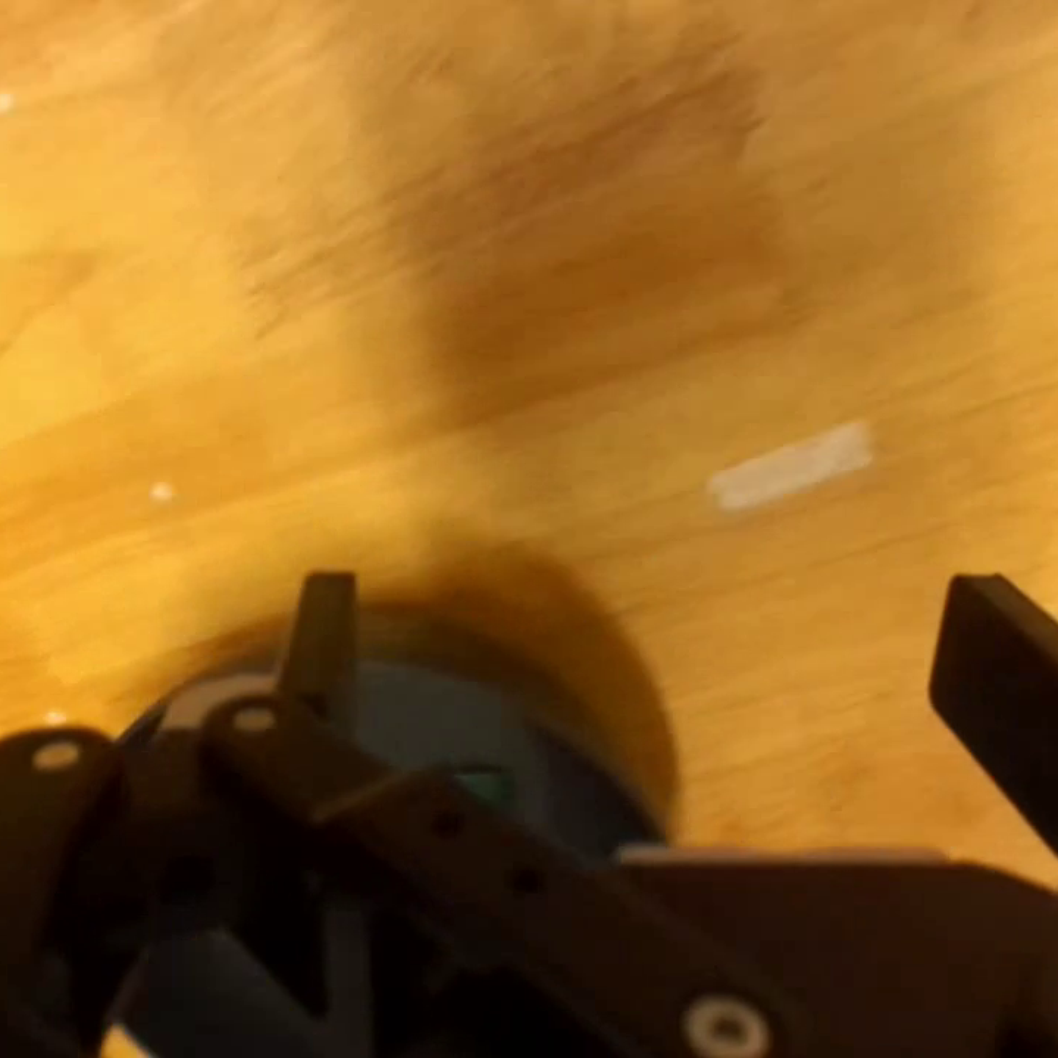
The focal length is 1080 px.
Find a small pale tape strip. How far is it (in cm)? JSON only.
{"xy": [792, 469], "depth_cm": 28.8}
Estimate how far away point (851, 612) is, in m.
0.302
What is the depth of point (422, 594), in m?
0.315
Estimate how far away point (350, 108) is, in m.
0.264
